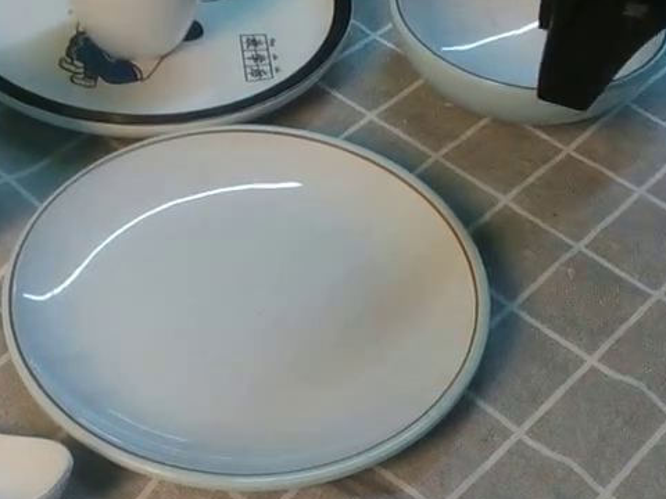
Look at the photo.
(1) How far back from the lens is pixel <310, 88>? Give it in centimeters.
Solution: Estimated at 58.9cm.
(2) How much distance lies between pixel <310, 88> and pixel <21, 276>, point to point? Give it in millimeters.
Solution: 179mm
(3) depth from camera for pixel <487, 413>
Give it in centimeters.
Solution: Somewhere near 46.4cm.
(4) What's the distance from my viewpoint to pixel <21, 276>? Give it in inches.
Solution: Its depth is about 18.6in.
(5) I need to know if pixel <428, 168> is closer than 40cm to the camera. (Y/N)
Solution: N
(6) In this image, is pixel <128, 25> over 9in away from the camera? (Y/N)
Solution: Y
